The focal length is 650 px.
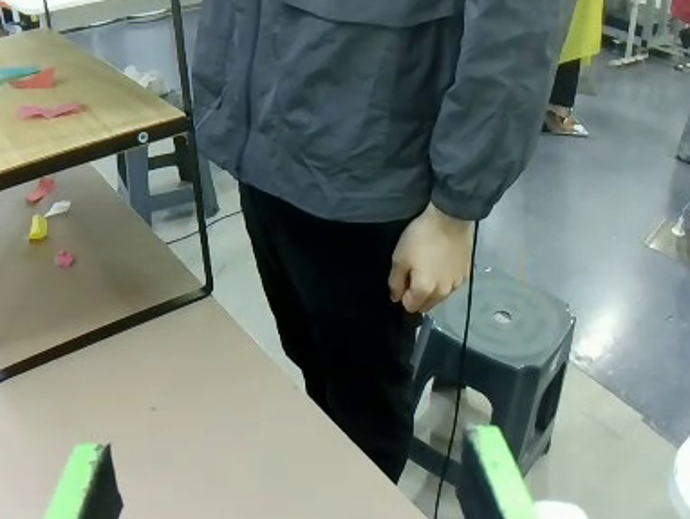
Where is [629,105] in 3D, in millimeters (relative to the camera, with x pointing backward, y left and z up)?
(-3244, -1556, 819)

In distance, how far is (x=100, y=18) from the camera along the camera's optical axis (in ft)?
5.51

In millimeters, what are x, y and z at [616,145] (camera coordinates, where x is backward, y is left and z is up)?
(-2813, -1266, 519)

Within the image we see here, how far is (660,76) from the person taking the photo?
3734 mm

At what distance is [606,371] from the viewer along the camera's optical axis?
1.64 metres

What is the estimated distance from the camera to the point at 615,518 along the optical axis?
4.147 feet

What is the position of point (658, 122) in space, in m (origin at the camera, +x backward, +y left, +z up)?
(-3.089, -1.650, 0.706)

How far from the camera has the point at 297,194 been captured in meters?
0.70

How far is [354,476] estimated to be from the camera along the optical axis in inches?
15.50

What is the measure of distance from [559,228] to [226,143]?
5.628ft

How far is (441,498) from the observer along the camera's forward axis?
125.4 centimetres

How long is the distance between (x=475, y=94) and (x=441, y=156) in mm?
68

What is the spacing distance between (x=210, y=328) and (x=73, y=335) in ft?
0.37

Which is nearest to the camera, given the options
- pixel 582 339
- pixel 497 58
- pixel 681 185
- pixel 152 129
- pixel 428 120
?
pixel 152 129

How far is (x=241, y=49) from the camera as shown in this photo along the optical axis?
0.69 metres

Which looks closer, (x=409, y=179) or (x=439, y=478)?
(x=409, y=179)

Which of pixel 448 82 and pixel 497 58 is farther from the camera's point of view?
pixel 448 82

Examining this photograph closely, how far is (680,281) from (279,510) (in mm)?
1975

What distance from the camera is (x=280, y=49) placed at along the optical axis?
63.7 centimetres

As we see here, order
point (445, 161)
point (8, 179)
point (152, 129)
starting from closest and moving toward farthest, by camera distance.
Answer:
point (8, 179)
point (152, 129)
point (445, 161)

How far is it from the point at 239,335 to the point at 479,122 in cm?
27.9

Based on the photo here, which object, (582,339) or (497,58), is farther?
(582,339)

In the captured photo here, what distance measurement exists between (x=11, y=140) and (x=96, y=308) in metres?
0.17
